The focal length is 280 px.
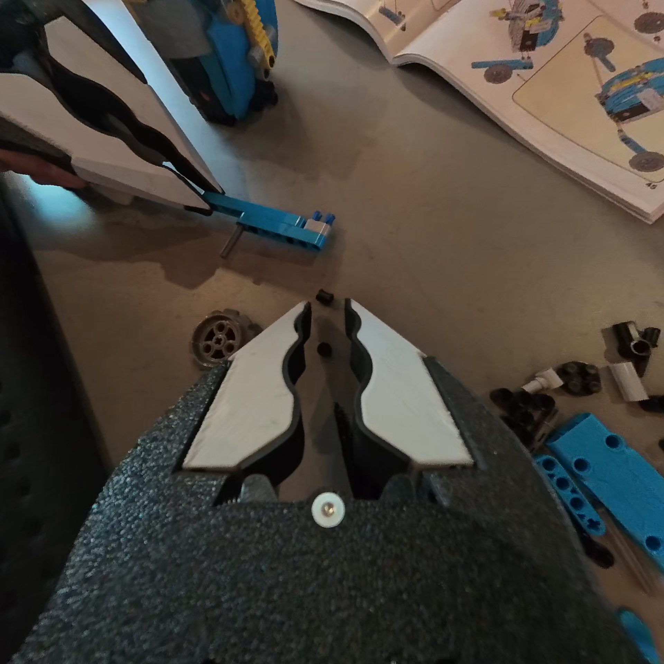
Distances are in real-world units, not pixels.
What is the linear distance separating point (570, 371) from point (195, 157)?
227 mm

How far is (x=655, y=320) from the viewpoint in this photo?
5.05 inches

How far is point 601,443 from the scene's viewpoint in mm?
115

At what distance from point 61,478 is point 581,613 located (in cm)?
21.4

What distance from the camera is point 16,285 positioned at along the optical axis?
7.70 inches

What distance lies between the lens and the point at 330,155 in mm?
186

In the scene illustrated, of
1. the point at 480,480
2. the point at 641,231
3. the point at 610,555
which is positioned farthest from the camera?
the point at 641,231

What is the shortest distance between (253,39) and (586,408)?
26.5cm

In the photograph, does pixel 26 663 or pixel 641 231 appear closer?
pixel 26 663

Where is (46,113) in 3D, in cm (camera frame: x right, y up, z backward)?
(-13.4, 10.3, -13.1)

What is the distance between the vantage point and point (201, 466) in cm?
6.3

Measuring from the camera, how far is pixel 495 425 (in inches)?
2.82

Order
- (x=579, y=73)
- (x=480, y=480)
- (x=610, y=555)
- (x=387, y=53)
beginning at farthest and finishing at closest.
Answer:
(x=387, y=53), (x=579, y=73), (x=610, y=555), (x=480, y=480)

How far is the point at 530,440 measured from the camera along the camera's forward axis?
121mm

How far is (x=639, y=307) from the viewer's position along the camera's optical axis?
0.131 m

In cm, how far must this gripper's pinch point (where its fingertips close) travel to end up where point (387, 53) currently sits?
18.4

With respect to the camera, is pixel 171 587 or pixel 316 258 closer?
pixel 171 587

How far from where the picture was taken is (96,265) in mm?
203

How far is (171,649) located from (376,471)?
1.93 inches

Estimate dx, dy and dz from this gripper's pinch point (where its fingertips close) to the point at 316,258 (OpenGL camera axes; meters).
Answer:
(-0.008, 0.030, -0.018)

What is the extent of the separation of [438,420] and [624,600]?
0.401 feet

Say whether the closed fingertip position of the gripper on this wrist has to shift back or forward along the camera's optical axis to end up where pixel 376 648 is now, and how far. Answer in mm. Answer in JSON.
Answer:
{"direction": "back", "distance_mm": 115}

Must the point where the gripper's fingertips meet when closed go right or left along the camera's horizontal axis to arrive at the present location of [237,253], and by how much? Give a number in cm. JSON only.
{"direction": "left", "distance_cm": 6.1}

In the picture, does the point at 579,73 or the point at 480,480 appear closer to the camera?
the point at 480,480

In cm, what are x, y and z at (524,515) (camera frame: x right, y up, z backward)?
(3.7, -3.6, -5.4)

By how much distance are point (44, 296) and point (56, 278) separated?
0.015 m

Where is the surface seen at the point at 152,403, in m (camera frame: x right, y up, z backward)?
(-0.108, -0.043, -0.168)
